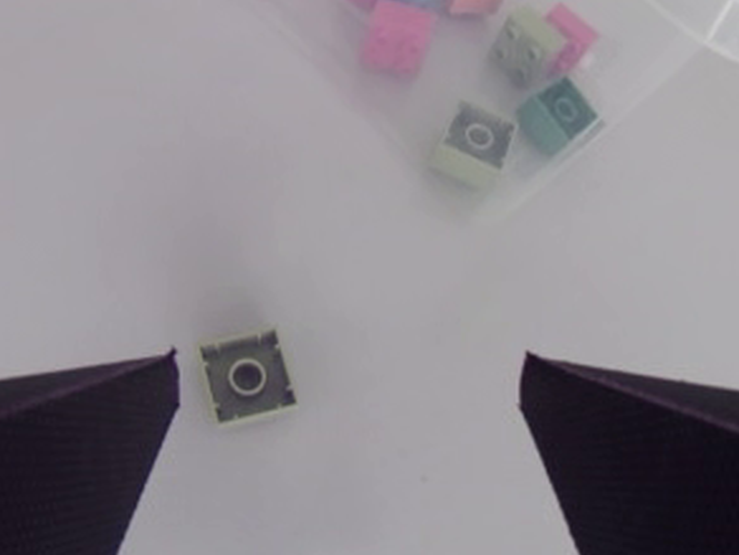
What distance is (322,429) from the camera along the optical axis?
22.3 cm

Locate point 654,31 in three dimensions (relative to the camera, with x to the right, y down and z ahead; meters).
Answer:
(0.069, -0.057, 0.117)

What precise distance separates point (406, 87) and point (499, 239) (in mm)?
84

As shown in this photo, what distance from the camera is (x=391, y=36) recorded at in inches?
8.65

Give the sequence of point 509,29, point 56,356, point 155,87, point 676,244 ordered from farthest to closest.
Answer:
point 676,244, point 155,87, point 56,356, point 509,29

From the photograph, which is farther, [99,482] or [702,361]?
[702,361]

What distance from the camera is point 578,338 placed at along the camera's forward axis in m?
0.26

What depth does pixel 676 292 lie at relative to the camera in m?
0.28

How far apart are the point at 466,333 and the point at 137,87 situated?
0.20 m

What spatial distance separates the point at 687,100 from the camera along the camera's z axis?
0.34 m

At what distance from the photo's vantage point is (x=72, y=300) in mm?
219

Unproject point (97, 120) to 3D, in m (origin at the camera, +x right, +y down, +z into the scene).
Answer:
(-0.131, -0.073, 0.248)

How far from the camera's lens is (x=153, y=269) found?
0.757 feet

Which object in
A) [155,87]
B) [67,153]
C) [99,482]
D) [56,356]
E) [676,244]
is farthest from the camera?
[676,244]

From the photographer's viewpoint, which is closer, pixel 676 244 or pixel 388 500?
pixel 388 500

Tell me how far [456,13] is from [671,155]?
21.0 centimetres

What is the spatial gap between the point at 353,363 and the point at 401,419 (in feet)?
0.10

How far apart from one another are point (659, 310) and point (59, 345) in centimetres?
28.4

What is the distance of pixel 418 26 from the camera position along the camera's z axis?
0.20m

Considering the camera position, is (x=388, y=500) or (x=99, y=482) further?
(x=388, y=500)

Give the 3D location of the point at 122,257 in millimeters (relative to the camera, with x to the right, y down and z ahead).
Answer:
(-105, -7, 230)

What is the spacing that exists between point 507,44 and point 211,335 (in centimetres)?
15.7

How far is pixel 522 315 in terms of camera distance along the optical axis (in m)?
0.26
